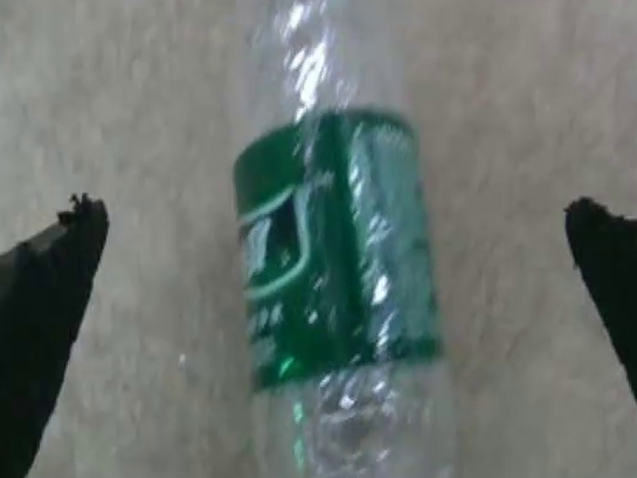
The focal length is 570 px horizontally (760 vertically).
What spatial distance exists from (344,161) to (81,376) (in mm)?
128

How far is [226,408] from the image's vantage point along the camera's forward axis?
0.214m

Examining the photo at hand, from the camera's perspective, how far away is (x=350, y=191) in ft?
0.506

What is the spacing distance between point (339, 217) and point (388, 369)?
33mm

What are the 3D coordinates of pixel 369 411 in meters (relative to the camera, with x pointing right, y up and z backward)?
(0.013, -0.034, -0.149)

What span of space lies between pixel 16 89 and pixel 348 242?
0.152 meters

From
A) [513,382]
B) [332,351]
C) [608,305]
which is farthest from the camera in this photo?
[513,382]

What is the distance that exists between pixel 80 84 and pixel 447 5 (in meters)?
0.145

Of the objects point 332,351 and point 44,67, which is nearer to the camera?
point 332,351

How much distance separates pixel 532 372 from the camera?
0.213 metres

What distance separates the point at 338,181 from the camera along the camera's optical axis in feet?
0.506

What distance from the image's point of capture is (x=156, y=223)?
8.53 inches

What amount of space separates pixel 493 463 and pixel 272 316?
106 millimetres

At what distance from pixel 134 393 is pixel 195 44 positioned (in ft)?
0.340

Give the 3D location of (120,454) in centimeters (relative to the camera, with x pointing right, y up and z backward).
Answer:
(-7.5, -6.1, -21.4)

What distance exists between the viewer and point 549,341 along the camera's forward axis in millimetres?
214

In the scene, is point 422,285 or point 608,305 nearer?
point 608,305

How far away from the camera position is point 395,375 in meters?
0.149

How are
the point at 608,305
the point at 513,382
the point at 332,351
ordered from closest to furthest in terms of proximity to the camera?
the point at 608,305 → the point at 332,351 → the point at 513,382

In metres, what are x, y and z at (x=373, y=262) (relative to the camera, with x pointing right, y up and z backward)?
(0.015, -0.005, -0.153)

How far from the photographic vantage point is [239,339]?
214 millimetres

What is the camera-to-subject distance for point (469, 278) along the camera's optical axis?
21.5 centimetres

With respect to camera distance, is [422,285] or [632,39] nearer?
[422,285]
